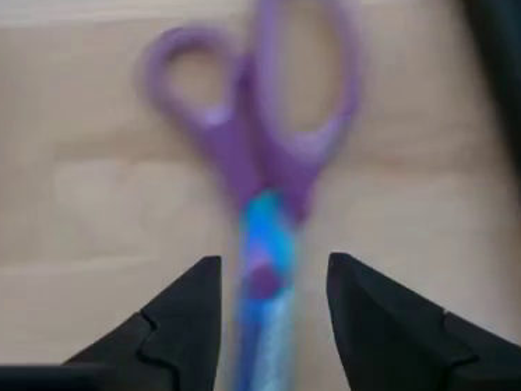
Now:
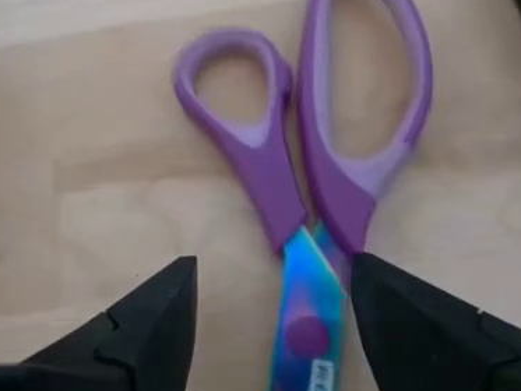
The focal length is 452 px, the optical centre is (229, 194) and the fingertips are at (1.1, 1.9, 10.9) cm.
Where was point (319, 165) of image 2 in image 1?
[267, 150]
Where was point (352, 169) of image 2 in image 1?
[294, 153]
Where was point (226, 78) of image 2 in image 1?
[189, 70]
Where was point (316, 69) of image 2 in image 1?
[264, 64]
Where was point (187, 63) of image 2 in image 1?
[156, 56]
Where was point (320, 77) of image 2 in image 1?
[268, 71]
